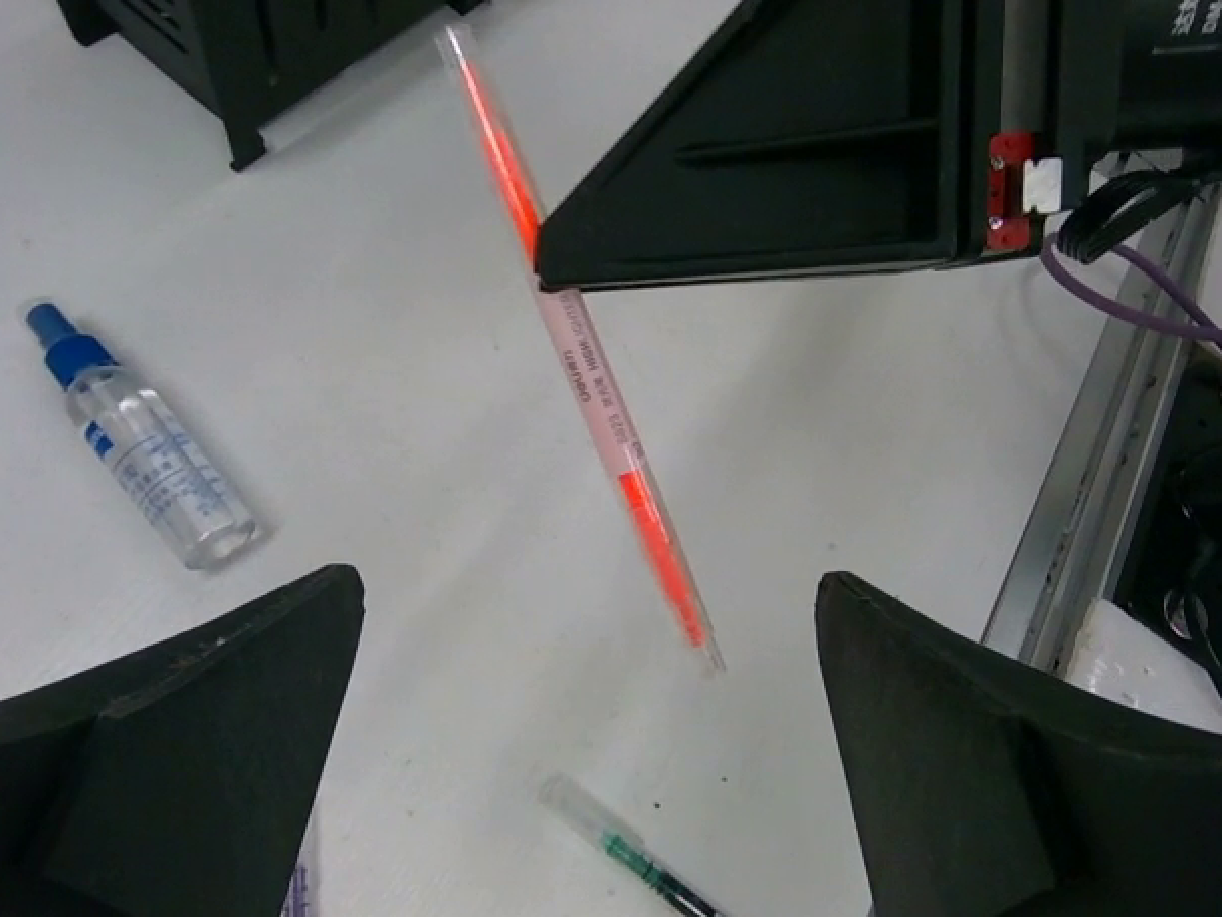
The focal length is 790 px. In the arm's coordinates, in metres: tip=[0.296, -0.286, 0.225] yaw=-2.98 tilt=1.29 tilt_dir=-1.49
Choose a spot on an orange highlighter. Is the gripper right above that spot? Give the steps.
Orange highlighter: pixel (565, 312)
Going straight down, the gripper lands at: (478, 712)
Error right in the picture ≈ -0.006 m, ignoring height (the point only appears right of the landing spot because of the viewpoint)
Error up in the picture ≈ 0.058 m
Picture right, in the arm's axes = (cos(yaw), sin(yaw)) = (cos(-2.98), sin(-2.98)) = (-0.987, -0.161)
Picture up, in the arm's axes = (-sin(yaw), cos(yaw)) = (0.161, -0.987)
Move = error right × picture right + error up × picture up = -0.006 × (-0.987, -0.161) + 0.058 × (0.161, -0.987) = (0.015, -0.056) m
Target = tip + move = (0.296, -0.286) + (0.015, -0.056) = (0.311, -0.342) m
Length of the move = √(0.015² + (-0.056)²) = 0.058 m
Lined up (within 0.02 m)? 0.058 ≥ 0.02, so no
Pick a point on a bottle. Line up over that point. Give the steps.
Bottle: pixel (163, 471)
Going straight down, the gripper lands at: (478, 712)
Error right in the picture ≈ -0.131 m
Error up in the picture ≈ 0.082 m
Picture right, in the arm's axes = (cos(yaw), sin(yaw)) = (cos(-2.98), sin(-2.98)) = (-0.987, -0.161)
Picture up, in the arm's axes = (-sin(yaw), cos(yaw)) = (0.161, -0.987)
Move = error right × picture right + error up × picture up = -0.131 × (-0.987, -0.161) + 0.082 × (0.161, -0.987) = (0.142, -0.060) m
Target = tip + move = (0.296, -0.286) + (0.142, -0.060) = (0.438, -0.346) m
Length of the move = √(0.142² + (-0.060)²) = 0.154 m
Lined up already (within 0.02 m)? 0.154 ≥ 0.02, so no
